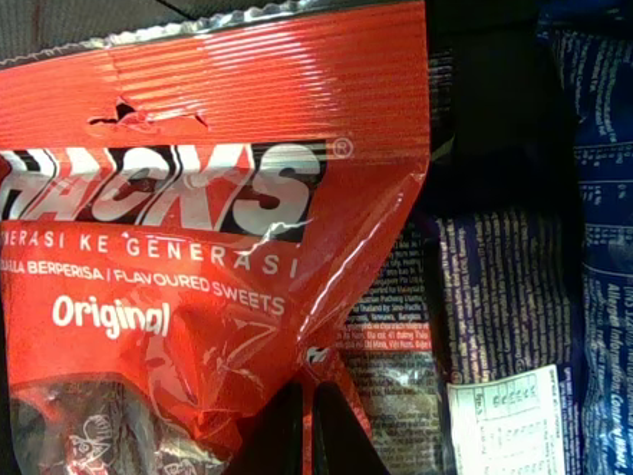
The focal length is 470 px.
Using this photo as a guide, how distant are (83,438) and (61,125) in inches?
2.53

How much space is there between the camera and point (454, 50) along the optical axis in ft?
0.33

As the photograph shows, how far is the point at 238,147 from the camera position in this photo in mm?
92

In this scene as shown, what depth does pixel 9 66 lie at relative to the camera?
0.287 feet

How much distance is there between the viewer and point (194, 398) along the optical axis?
8.3 cm

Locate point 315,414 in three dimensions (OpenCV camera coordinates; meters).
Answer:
(0.000, 0.032, 0.084)

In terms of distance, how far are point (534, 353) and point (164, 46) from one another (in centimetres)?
9.5

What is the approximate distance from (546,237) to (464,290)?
0.071 feet

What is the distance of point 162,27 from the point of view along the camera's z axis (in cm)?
7.9

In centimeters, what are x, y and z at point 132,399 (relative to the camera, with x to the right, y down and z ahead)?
(-3.5, 3.1, 8.8)

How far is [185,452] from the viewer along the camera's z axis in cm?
8.5

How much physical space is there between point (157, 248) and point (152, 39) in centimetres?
3.7

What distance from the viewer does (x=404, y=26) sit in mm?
73

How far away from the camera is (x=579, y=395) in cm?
10.1

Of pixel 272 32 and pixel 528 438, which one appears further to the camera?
pixel 528 438

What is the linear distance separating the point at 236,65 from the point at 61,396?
2.89 inches

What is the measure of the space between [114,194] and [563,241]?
9.5cm

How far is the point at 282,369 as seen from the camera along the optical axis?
0.273ft

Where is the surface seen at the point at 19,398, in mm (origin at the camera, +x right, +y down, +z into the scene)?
(-62, 34, 95)

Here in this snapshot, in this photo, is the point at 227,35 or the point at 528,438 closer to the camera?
the point at 227,35
